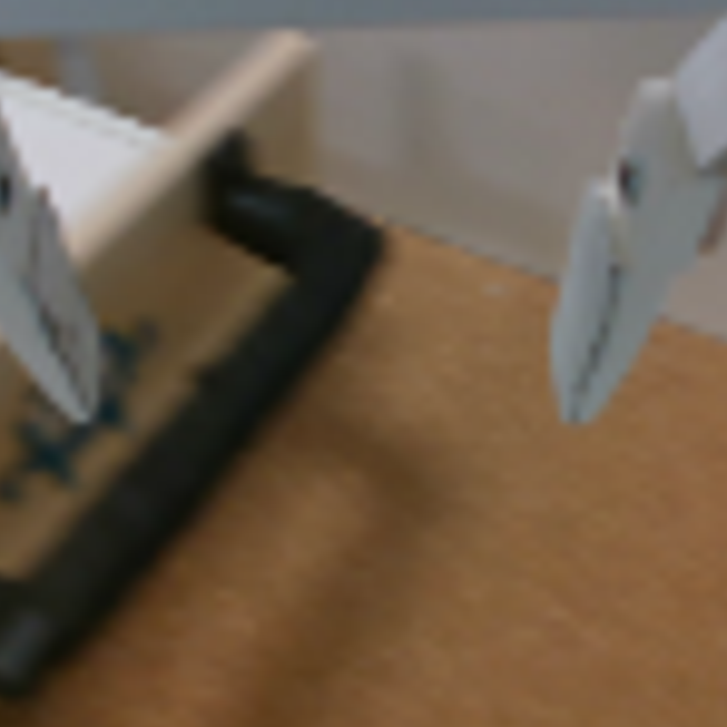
Say which is nearer to the lens: point (x=211, y=663) or the black handle at (x=250, y=368).
=> The black handle at (x=250, y=368)
What's the camera's distance to point (x=682, y=437)?
=> 52.2 centimetres
How far into the scene is point (x=250, y=250), counting from the camera?
=> 39.3 centimetres
Along the viewing direction, how far away is point (x=555, y=702)?
=> 43.9 centimetres
